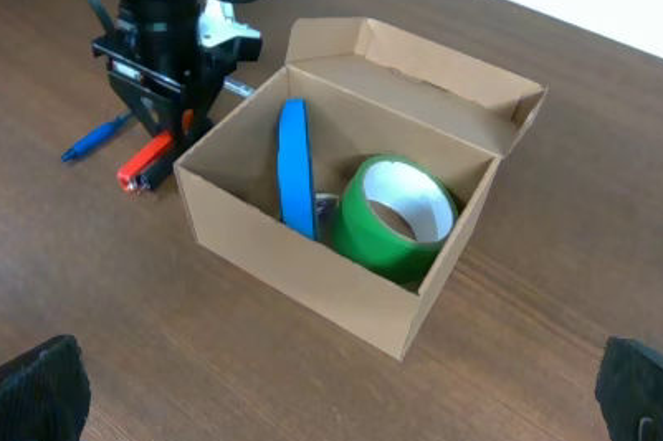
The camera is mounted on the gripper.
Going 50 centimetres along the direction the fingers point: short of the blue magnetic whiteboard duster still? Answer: No.
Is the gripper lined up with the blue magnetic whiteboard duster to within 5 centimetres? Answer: No.
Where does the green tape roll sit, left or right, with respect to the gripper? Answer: Right.
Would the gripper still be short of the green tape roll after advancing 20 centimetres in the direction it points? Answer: Yes.
